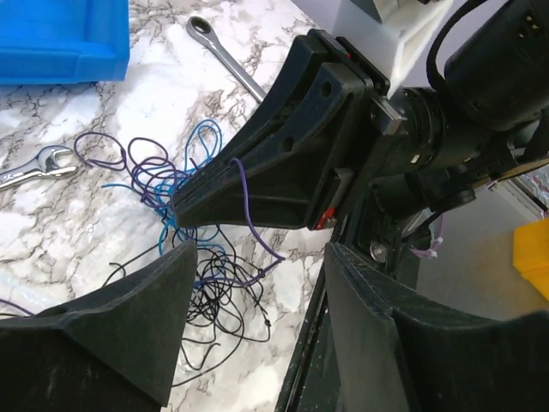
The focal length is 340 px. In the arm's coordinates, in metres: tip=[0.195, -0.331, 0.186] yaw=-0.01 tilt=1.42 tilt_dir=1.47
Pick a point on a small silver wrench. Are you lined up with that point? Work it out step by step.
Small silver wrench: at (201, 30)
Spot straight below the gripper: (167, 320)
Gap right in the image ≈ -0.019 m, ignoring height (the point only appears right of the landing spot because of the viewpoint)
Gap up in the image ≈ 0.362 m
Image right, in the arm's axes = (cos(yaw), sin(yaw)) = (cos(-0.01), sin(-0.01)) = (1.000, -0.010)
Image up, in the arm's axes = (-sin(yaw), cos(yaw)) = (0.010, 1.000)
Move = gap right · image right + gap up · image up = -0.019 · (1.000, -0.010) + 0.362 · (0.010, 1.000) = (-0.015, 0.362) m
New position = tip + move = (0.195, -0.331) + (-0.015, 0.362) = (0.180, 0.031) m
Distance to move = √((-0.015)² + 0.362²) = 0.362 m
Lined up (within 0.02 m)? 0.362 ≥ 0.02, so no
